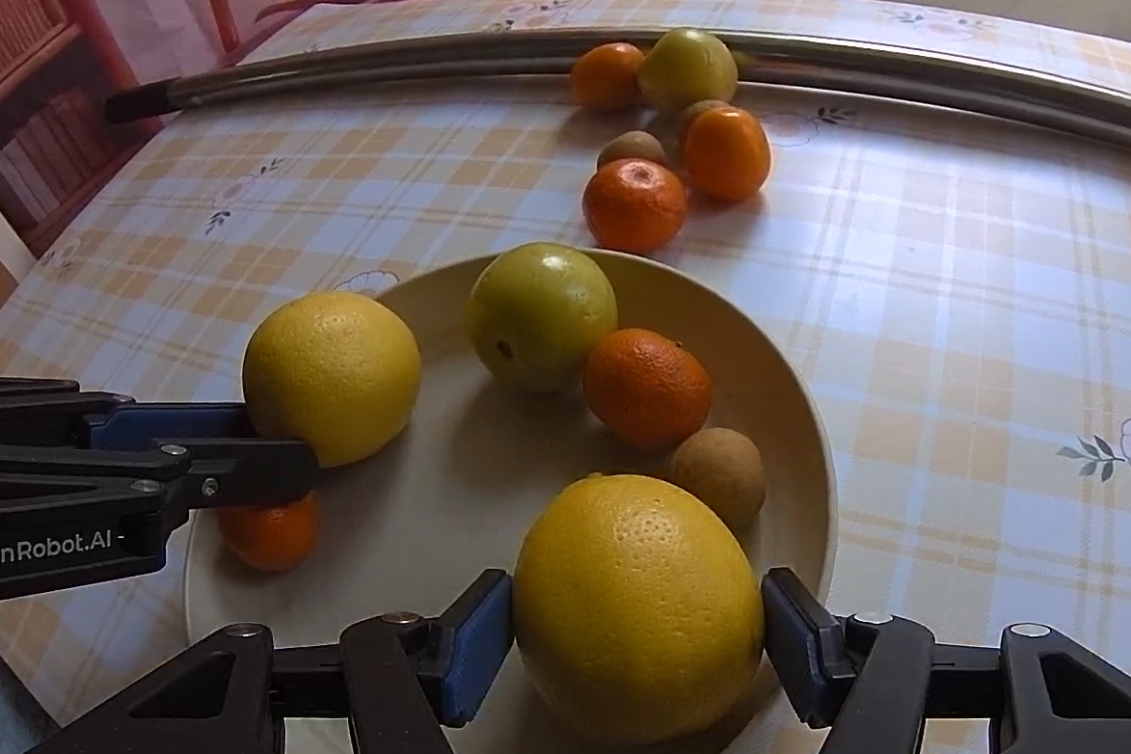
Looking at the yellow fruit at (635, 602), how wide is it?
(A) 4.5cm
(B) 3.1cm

(A)

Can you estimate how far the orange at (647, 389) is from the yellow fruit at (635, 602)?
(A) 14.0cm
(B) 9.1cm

(B)

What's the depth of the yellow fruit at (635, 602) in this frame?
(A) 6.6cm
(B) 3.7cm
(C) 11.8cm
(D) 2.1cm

(C)

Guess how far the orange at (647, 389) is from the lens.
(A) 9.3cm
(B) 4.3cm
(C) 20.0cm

(C)

